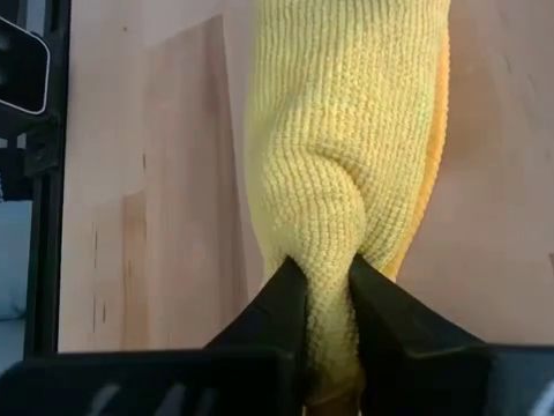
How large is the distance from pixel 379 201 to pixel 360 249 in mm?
15

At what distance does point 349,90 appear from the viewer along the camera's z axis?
0.367 feet

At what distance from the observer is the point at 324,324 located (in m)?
0.091

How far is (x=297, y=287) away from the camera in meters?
0.084

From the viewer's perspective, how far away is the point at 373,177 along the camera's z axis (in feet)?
0.358

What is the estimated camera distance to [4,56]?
0.550 ft

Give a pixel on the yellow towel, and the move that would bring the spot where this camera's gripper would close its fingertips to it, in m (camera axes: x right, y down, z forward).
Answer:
(349, 127), offset (0.008, -0.043, 0.002)

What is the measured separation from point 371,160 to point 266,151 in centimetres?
3.2

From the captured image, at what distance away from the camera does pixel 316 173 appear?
0.358 ft

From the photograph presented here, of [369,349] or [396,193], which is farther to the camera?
[396,193]

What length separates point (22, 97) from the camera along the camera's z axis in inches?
6.63

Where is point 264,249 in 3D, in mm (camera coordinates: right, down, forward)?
(-4, 12, 114)

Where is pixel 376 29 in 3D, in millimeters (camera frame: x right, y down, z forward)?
(30, -54, 113)

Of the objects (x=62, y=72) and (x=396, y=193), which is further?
(x=62, y=72)

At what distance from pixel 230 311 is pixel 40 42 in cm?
16.1

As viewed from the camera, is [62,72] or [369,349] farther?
[62,72]

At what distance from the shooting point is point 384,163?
0.110 m

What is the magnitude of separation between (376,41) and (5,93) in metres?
0.157
